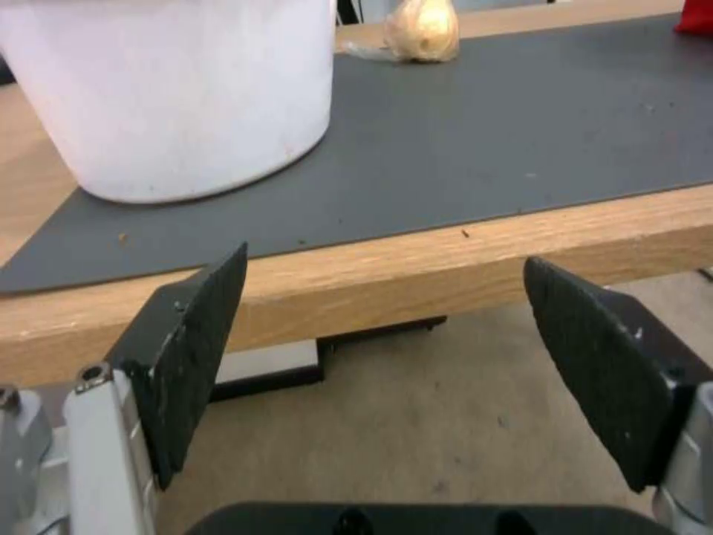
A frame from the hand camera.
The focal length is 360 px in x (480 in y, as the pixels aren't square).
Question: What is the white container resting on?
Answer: A dark grey mat on a wooden table.

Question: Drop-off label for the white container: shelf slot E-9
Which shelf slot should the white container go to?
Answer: It should go to shelf slot E-9.

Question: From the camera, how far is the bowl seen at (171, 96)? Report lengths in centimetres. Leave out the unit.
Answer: 19.8

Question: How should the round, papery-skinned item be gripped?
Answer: Gently, around its sides.

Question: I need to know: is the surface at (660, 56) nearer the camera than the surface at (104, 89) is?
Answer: No.

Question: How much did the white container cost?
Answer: Can't tell from the photo.

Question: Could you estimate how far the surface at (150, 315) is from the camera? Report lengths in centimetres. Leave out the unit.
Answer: 9.1

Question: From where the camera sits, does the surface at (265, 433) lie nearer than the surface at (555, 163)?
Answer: No.

